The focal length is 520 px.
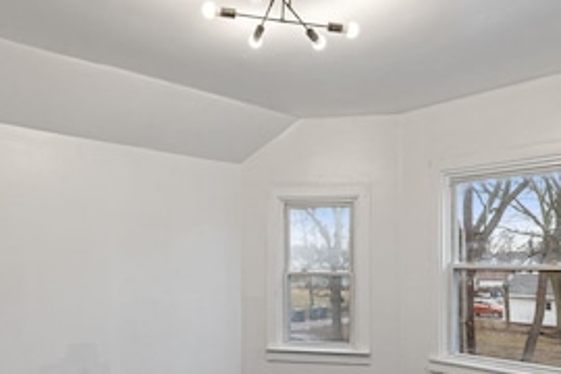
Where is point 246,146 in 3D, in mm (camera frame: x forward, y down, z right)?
(4627, -316, -308)

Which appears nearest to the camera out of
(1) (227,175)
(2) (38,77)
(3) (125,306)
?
(2) (38,77)

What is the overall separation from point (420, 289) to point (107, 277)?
2518 millimetres

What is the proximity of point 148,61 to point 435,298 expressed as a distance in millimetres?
2786

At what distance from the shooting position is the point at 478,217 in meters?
4.10

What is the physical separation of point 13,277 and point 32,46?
1.49 m

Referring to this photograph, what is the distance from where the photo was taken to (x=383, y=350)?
169 inches

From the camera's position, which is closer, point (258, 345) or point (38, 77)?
point (38, 77)

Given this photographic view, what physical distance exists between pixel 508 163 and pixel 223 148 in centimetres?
227

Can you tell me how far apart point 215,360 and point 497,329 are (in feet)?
7.71

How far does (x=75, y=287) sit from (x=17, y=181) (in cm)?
84

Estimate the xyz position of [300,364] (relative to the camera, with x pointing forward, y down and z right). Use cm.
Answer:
(445, 162, 17)

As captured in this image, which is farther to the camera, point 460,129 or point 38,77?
point 460,129

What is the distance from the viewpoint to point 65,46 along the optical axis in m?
3.04

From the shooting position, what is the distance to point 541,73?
361 centimetres

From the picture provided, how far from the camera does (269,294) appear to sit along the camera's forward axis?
15.0 ft

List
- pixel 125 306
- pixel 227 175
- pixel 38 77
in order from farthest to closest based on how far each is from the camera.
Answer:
1. pixel 227 175
2. pixel 125 306
3. pixel 38 77

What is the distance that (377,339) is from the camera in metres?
4.32

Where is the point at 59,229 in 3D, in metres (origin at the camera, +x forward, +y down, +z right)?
(3.66, 0.33, -1.59)

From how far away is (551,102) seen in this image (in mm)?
3647

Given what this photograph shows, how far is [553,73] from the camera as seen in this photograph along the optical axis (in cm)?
362

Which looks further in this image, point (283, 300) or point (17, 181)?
point (283, 300)

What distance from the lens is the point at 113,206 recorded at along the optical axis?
3977 mm
